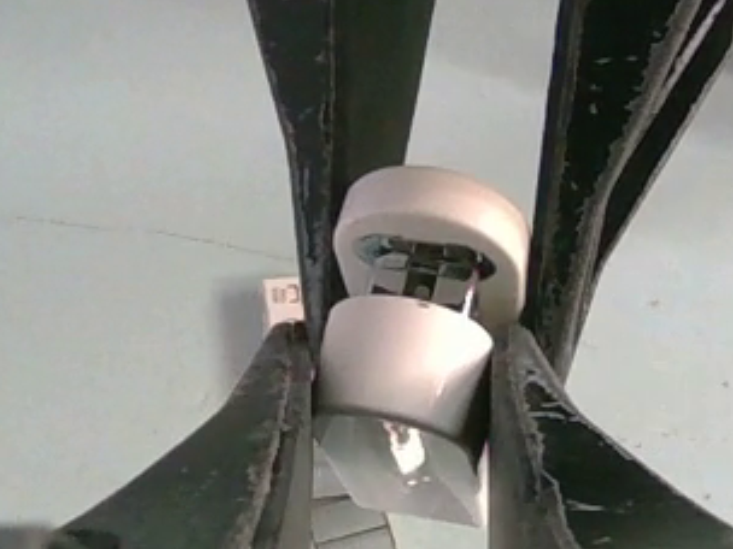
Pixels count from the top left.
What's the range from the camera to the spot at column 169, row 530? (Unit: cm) Roughly 7.8 cm.
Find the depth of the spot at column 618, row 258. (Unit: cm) Around 45.4 cm.
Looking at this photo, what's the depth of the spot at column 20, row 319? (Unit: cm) It's 40.0 cm away.
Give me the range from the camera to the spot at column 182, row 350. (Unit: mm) Close to 406 mm.
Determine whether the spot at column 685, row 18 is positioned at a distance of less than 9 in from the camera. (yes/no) Yes.
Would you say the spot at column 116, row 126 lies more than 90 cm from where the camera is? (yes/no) No.
